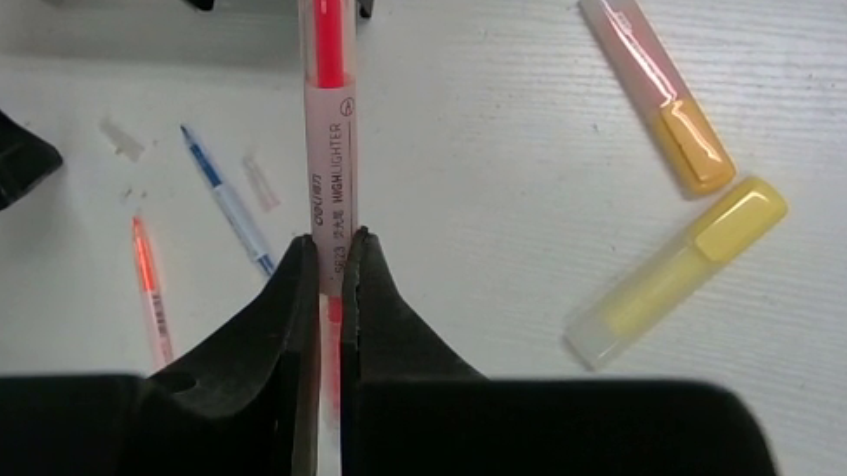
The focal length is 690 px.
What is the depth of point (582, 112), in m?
0.353
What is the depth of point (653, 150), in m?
0.342
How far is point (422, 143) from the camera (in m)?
0.371
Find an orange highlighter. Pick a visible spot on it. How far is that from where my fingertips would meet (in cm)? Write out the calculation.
Where the fingertips would meet: at (340, 250), depth ~ 14.9 cm
Orange highlighter: at (660, 94), depth ~ 33.4 cm
Forward = object depth - fingertip depth = 33.4 - 14.9 = 18.5 cm
Right of the fingertips ~ 15.0 cm
Down from the fingertips ~ -5.2 cm
Straight-line distance = sqrt(forward**2 + right**2 + down**2) = sqrt(18.5**2 + 15.0**2 + (-5.2)**2) = 24.4 cm
